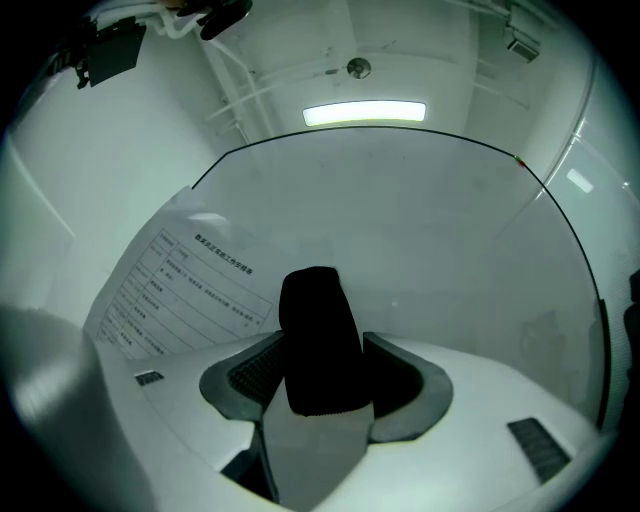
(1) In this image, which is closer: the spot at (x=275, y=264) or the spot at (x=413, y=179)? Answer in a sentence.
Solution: Comparing the spot at (x=275, y=264) with the spot at (x=413, y=179), the nearer to the camera is the spot at (x=275, y=264).
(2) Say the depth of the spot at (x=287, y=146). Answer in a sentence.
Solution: The depth of the spot at (x=287, y=146) is 38.4 centimetres.
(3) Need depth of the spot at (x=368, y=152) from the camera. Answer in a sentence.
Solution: Seen from the camera, the spot at (x=368, y=152) lies at a depth of 29.0 centimetres.
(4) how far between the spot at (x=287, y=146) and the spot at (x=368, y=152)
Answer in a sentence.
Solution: The spot at (x=287, y=146) and the spot at (x=368, y=152) are 24.6 centimetres apart.
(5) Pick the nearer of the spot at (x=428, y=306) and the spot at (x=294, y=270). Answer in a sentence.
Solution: In the depth comparison of the spot at (x=428, y=306) and the spot at (x=294, y=270), the closer one is the spot at (x=428, y=306).
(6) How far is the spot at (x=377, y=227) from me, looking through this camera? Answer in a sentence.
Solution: Seen from the camera, the spot at (x=377, y=227) lies at a depth of 18.3 centimetres.
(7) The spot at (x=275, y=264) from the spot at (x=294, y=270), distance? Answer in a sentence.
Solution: A string stretched from the spot at (x=275, y=264) to the spot at (x=294, y=270) would measure 2.8 centimetres.
